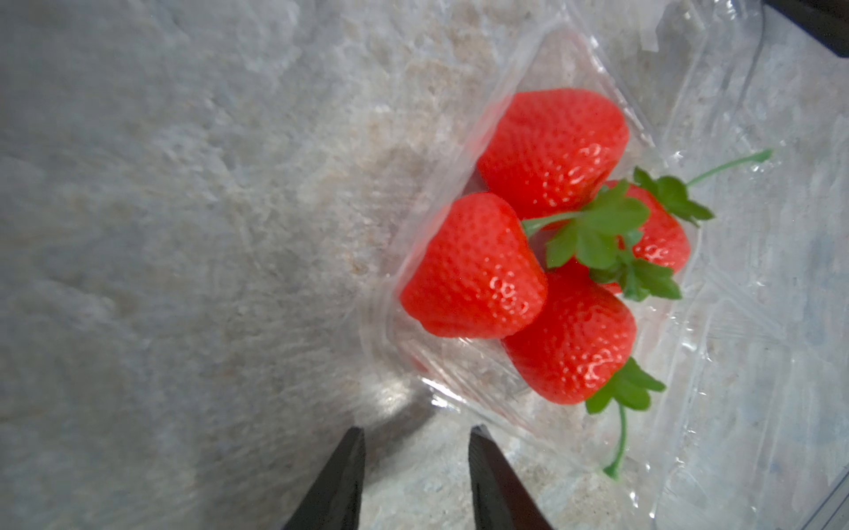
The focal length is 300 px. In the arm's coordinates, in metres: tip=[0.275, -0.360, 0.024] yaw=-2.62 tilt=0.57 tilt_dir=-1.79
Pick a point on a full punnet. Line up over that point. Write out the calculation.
Full punnet: at (463, 381)
Spot straight below the gripper: (407, 422)
Gap right in the image ≈ 0.022 m
Gap up in the image ≈ 0.010 m
Image right, in the arm's axes = (cos(yaw), sin(yaw)) = (cos(-2.62), sin(-2.62)) = (-0.867, -0.498)
Image up, in the arm's axes = (-sin(yaw), cos(yaw)) = (0.498, -0.867)
Move = gap right × image right + gap up × image up = 0.022 × (-0.867, -0.498) + 0.010 × (0.498, -0.867) = (-0.014, -0.020) m
New position = tip + move = (0.275, -0.360) + (-0.014, -0.020) = (0.261, -0.380) m
Distance to move = √((-0.014)² + (-0.020)²) = 0.024 m
Already lined up (within 0.02 m)? 0.024 ≥ 0.02, so no
